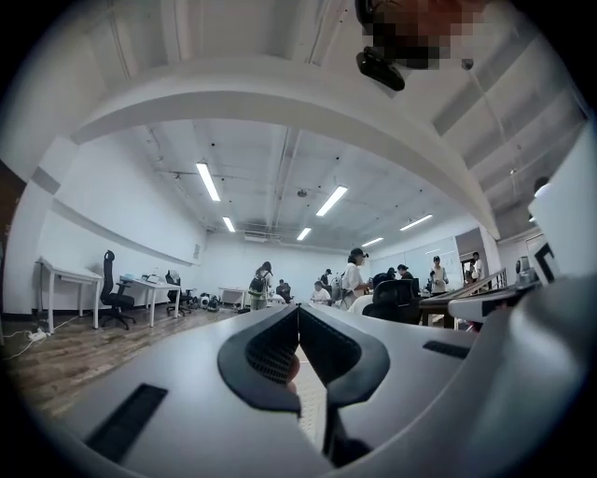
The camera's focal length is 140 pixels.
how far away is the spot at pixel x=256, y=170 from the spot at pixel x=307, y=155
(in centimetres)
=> 118.7 cm
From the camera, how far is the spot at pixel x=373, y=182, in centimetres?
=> 336.3 cm
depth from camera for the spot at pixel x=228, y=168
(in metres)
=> 2.901 m
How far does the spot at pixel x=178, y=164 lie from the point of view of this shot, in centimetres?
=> 246.1 cm
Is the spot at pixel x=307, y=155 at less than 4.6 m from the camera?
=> yes
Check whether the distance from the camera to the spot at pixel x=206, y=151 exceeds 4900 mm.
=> no
